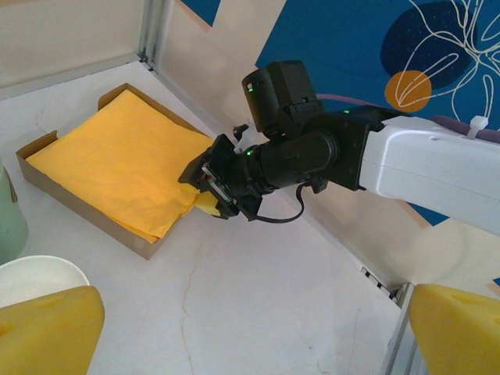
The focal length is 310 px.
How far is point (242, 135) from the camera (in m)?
0.424
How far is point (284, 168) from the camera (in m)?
0.313
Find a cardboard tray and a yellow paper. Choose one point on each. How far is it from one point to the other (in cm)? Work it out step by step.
Cardboard tray: pixel (33, 176), depth ~ 39.2 cm
Yellow paper: pixel (122, 162), depth ~ 44.5 cm
Gap in the image plane ~ 9.5 cm
Depth gap = 44.5 - 39.2 = 5.3 cm
Distance = sqrt(gap in the image plane**2 + depth gap**2) = sqrt(9.5**2 + 5.3**2) = 10.9 cm
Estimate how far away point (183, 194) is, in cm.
45.6
